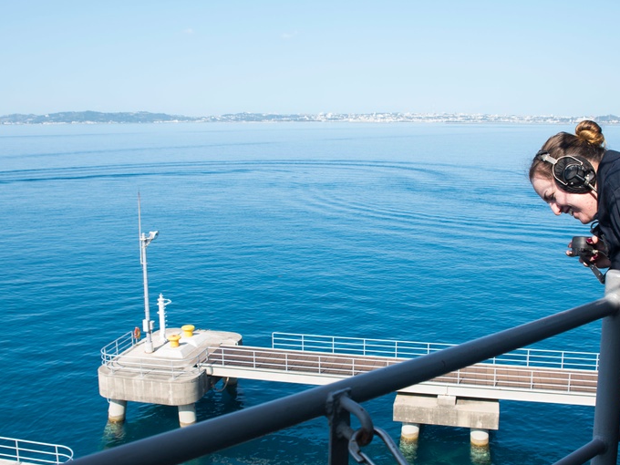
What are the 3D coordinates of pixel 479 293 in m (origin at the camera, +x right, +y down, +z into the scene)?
(9.62, 3.45, 37.18)

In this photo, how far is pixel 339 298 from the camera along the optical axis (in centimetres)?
3735

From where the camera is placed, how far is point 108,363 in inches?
1041

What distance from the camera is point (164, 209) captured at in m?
65.0

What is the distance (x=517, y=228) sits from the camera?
53.3 m

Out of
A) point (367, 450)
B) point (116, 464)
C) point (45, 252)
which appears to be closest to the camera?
point (116, 464)

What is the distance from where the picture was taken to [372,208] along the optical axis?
63.9 m

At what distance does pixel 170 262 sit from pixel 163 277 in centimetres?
398

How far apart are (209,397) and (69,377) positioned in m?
5.81

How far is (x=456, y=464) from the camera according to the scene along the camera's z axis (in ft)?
71.5

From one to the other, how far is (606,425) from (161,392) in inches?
969

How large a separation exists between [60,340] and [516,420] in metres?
20.9

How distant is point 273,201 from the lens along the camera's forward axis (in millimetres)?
70375

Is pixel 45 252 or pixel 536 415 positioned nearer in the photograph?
pixel 536 415

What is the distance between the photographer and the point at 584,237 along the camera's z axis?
9.59 feet

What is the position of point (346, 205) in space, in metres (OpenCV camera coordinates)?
(3.62, -2.67, 66.34)

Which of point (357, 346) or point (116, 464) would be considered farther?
point (357, 346)

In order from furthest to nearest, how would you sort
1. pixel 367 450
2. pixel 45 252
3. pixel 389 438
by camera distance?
pixel 45 252
pixel 367 450
pixel 389 438

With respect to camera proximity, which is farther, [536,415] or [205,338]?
[205,338]

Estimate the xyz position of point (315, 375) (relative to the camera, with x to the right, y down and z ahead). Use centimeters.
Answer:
(19, 532, 2476)

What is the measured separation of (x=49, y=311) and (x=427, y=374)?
122ft

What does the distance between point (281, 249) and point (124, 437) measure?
2627 cm

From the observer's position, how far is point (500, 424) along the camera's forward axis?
23983mm
